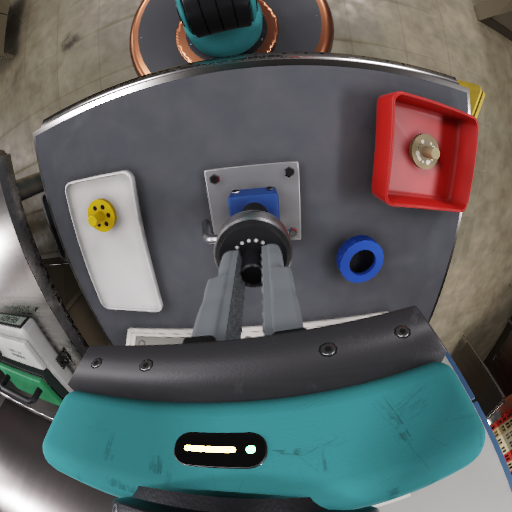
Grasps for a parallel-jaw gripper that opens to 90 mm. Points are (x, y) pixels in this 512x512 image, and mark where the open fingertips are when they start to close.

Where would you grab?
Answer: [[333, 275], [383, 237]]

